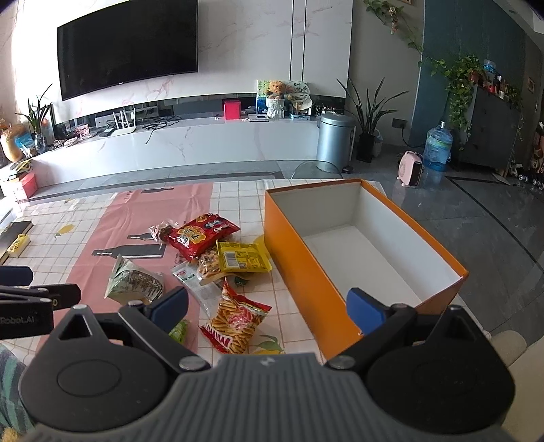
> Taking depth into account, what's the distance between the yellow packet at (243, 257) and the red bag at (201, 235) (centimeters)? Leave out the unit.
9.7
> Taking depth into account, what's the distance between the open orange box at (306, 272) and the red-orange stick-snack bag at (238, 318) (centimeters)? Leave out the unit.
10.6
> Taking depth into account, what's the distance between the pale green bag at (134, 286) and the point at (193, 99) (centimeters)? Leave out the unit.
185.1
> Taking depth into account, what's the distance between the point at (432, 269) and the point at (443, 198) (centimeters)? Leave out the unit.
159.9
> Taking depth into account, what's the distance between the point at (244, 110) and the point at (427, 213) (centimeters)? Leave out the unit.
155.1
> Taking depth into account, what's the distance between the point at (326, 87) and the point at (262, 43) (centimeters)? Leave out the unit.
63.0
